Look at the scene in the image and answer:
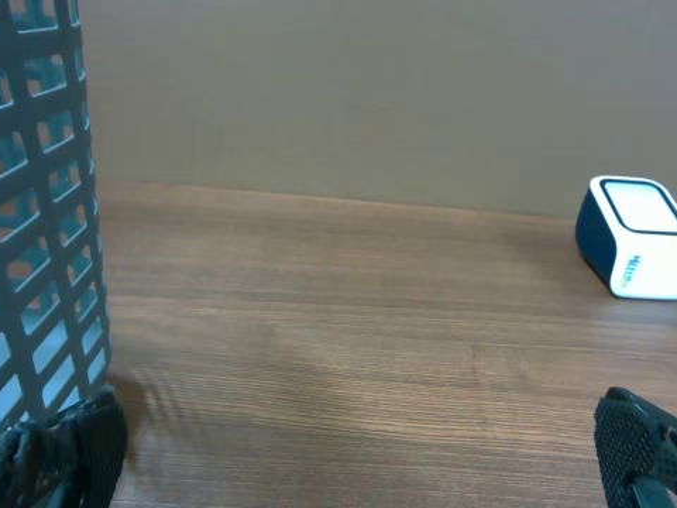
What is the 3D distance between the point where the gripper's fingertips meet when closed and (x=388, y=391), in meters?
0.25

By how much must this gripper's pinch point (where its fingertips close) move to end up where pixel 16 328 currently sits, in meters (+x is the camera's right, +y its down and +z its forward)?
(-0.133, -0.004, 0.094)

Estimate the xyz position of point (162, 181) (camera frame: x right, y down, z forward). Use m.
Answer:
(-0.247, -0.103, 0.659)

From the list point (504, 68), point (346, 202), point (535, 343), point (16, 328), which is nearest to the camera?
point (16, 328)

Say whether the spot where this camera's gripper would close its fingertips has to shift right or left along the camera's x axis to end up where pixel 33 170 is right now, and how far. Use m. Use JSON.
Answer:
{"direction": "left", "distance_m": 0.127}

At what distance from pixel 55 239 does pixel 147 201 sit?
0.41m

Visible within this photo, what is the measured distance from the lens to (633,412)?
0.261 ft

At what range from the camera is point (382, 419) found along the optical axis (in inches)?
12.19

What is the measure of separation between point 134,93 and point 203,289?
320 millimetres

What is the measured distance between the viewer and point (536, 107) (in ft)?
1.79

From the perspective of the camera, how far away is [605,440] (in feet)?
0.28

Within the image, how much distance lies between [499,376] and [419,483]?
118mm

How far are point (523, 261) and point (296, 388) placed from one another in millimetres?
308

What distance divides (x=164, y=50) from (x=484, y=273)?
0.46m

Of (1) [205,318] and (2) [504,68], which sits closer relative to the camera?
(1) [205,318]

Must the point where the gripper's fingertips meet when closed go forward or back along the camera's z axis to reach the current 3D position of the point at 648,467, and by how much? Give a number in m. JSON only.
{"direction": "back", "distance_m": 0.023}

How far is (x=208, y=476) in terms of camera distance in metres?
0.27

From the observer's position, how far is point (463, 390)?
335mm

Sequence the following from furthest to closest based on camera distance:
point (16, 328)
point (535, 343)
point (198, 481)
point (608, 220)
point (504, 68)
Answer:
point (504, 68)
point (608, 220)
point (535, 343)
point (198, 481)
point (16, 328)

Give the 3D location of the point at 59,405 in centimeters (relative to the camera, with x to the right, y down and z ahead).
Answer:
(-13.9, 7.6, 23.4)

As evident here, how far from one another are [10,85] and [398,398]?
0.28m

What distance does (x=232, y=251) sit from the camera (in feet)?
1.63

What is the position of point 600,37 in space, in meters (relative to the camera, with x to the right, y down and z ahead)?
(0.297, -0.246, 0.499)

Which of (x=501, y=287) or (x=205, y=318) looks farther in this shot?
(x=501, y=287)

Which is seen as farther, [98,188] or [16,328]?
[98,188]

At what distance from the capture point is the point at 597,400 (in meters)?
0.33

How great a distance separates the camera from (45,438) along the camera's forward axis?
7.5 cm
